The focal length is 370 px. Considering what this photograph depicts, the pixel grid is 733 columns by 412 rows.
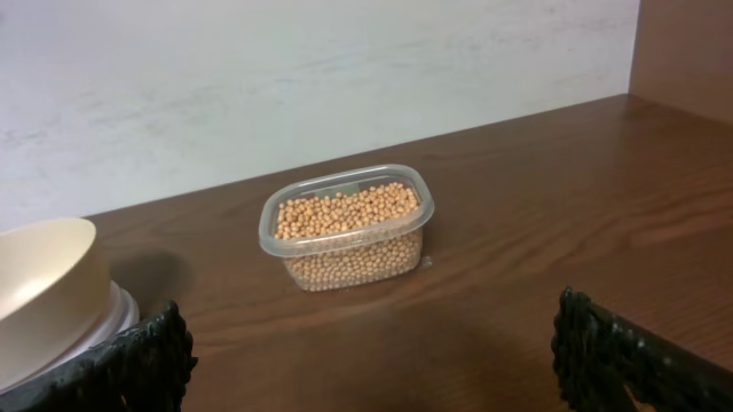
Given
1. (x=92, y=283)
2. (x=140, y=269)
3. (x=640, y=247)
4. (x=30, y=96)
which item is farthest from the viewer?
(x=30, y=96)

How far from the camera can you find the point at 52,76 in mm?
494

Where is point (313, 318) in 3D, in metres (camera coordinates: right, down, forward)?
(-0.044, 0.102, 0.329)

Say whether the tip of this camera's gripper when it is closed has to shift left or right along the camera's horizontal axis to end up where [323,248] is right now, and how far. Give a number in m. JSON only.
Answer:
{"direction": "left", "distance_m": 0.032}

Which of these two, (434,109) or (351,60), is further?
(434,109)

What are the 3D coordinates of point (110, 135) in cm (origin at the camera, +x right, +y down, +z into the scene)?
(-37.2, -10.1, 54.3)

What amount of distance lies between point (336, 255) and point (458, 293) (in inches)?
4.41

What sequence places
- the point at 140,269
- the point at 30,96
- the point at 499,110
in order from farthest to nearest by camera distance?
the point at 499,110, the point at 30,96, the point at 140,269

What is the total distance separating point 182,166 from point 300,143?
18.8 centimetres

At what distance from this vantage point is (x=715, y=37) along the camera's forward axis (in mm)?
510

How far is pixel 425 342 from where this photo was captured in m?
0.288

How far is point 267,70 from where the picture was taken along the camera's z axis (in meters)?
0.540

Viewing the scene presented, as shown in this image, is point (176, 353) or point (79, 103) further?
point (79, 103)

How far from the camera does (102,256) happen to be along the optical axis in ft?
1.068

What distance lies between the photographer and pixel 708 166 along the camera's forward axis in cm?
42.4

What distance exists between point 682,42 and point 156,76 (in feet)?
2.524

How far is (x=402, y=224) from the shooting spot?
30.7 cm

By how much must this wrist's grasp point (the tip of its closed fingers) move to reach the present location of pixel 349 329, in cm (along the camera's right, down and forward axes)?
(-1.1, 7.0, 21.7)

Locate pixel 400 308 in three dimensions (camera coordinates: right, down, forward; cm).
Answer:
(3.2, 9.0, 32.2)

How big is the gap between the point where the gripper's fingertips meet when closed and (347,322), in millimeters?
235

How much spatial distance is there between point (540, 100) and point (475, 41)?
0.532 ft

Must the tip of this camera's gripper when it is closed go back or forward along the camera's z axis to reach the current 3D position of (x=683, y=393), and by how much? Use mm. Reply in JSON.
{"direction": "back", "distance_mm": 37}

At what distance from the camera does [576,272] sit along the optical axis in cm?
32.0

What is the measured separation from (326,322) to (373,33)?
41.7 cm

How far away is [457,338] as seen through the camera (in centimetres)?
28.6

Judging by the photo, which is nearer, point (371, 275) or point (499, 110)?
point (371, 275)

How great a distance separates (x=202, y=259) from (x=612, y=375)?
1.455 ft
